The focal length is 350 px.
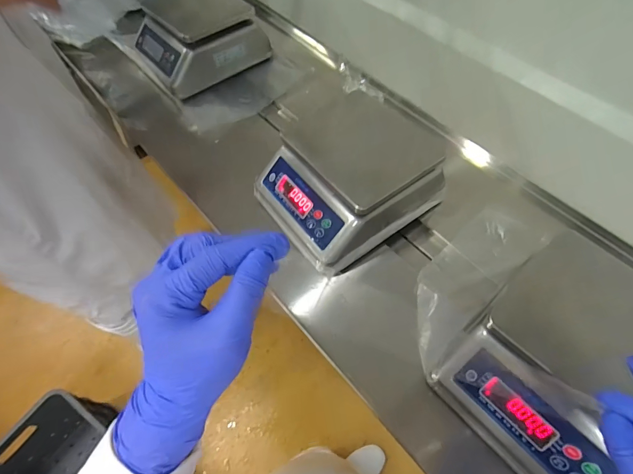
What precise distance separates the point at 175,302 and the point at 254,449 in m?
1.275

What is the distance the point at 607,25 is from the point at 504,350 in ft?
3.971

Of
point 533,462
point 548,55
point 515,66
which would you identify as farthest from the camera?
point 515,66

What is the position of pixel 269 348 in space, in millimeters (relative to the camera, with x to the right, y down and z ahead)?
(-178, 428, 1367)

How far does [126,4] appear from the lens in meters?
1.143

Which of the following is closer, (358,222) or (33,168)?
(358,222)

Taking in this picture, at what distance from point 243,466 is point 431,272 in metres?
1.049

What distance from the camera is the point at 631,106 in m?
1.140

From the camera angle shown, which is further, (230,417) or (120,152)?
(230,417)

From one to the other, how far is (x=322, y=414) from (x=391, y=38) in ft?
5.966

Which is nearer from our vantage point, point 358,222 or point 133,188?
point 358,222

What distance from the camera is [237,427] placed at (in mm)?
1278

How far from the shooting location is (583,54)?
1.157 meters

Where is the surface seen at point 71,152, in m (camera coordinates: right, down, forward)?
(-0.509, -0.176, 0.761)

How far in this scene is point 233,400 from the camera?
1301 millimetres

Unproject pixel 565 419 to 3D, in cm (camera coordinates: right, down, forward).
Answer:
(28.4, 20.8, 39.1)

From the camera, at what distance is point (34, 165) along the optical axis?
70.8 cm

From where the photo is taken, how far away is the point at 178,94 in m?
0.855

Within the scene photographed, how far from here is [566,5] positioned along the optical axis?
1170 mm

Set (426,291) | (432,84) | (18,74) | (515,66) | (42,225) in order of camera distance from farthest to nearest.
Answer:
(432,84)
(515,66)
(42,225)
(18,74)
(426,291)

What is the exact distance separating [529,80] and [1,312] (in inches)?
100.55

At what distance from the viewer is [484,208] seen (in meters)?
0.650

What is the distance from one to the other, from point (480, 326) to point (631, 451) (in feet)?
0.709
